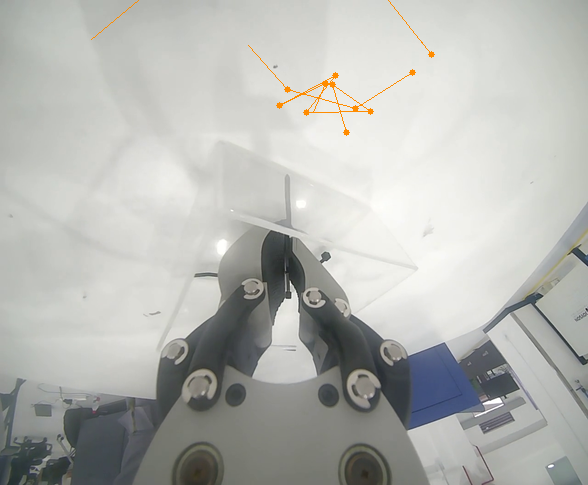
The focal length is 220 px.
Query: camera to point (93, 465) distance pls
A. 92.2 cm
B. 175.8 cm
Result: B.
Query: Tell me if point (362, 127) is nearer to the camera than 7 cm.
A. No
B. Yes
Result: A.
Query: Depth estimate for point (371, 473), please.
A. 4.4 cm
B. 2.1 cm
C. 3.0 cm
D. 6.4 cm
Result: A.
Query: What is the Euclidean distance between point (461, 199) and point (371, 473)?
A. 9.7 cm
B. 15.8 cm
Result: B.
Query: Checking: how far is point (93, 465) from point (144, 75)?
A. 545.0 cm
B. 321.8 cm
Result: B.
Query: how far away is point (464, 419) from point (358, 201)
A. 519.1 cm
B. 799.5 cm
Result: B.
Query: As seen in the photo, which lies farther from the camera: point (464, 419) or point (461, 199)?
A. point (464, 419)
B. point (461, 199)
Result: A.
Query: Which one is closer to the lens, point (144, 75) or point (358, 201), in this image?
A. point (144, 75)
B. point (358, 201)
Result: A.
